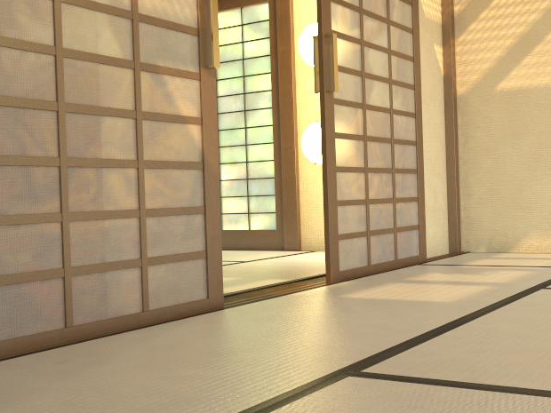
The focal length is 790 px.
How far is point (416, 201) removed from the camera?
200 inches

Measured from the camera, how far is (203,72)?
320 cm

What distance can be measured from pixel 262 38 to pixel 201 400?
5368mm

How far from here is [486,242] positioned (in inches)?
228

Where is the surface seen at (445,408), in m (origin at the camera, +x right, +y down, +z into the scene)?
(0.35, 0.41, 1.62)

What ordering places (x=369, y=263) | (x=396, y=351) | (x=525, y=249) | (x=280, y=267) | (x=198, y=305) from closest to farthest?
(x=396, y=351) → (x=198, y=305) → (x=369, y=263) → (x=280, y=267) → (x=525, y=249)

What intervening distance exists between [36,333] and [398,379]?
1.19 metres

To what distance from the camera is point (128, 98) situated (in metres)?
2.84

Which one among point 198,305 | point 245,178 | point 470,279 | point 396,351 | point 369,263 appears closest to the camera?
point 396,351

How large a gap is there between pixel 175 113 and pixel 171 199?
13.3 inches

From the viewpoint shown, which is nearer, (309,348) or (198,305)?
(309,348)

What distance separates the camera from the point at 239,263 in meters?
5.48

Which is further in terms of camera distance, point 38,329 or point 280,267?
point 280,267

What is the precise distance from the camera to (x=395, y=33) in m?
4.88

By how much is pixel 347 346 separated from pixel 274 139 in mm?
4520

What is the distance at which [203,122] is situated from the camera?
320 centimetres

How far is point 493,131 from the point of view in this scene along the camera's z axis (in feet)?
18.9

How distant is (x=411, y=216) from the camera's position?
5023 millimetres

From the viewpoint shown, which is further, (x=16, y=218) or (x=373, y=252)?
(x=373, y=252)

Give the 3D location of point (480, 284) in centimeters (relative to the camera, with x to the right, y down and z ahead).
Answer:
(97, 37, 375)

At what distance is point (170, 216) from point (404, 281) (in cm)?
146

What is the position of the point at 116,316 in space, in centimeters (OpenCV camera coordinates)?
(-56, 39, 277)

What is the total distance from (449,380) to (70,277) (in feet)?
4.31
